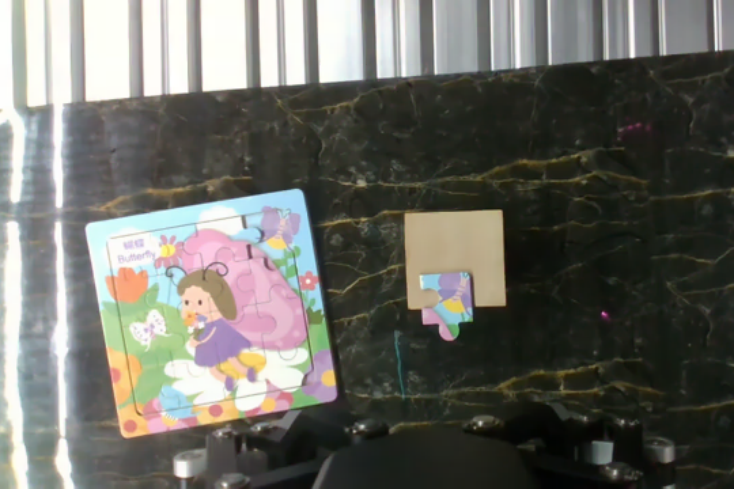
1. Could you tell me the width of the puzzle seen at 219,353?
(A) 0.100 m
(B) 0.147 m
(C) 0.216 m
(B)
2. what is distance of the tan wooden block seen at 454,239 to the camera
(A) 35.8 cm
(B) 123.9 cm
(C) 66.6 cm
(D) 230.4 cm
(A)
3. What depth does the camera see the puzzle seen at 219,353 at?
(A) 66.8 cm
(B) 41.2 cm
(B)
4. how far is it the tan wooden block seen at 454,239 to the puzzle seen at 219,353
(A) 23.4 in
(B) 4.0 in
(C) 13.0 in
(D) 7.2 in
(D)
